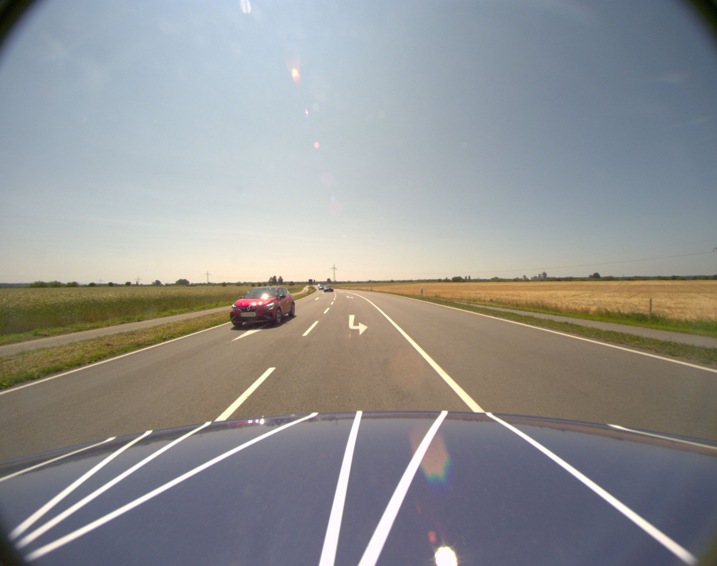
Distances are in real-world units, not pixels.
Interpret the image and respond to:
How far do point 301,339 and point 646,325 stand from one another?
1456 centimetres

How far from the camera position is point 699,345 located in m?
7.52

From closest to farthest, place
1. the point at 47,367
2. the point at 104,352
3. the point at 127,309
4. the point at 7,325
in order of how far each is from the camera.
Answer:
the point at 47,367 < the point at 104,352 < the point at 7,325 < the point at 127,309

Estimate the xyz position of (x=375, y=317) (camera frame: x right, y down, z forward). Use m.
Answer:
(0.77, 1.52, 12.14)

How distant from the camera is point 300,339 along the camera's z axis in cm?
787

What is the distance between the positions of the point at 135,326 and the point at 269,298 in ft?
24.2

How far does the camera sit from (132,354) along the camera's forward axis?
22.0ft

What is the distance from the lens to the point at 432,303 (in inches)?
721

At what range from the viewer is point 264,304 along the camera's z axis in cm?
994

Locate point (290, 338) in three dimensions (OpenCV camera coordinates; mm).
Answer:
(-2242, 1684, 8079)

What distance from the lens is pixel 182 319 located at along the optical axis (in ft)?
48.1

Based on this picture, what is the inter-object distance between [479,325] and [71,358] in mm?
12067

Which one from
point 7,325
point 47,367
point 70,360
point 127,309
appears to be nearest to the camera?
point 47,367

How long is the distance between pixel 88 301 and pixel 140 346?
9221 millimetres

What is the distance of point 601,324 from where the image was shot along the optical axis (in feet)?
38.9

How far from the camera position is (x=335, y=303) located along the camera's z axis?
68.9 feet

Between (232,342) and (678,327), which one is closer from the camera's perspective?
(232,342)

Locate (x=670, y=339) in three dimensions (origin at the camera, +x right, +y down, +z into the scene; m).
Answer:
(10.20, 1.77, 8.25)

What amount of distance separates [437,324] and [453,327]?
83cm

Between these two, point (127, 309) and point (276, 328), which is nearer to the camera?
point (276, 328)

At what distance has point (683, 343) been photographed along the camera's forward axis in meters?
7.77

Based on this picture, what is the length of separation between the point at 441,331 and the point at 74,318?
1665 centimetres

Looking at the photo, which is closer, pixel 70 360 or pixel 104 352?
pixel 70 360
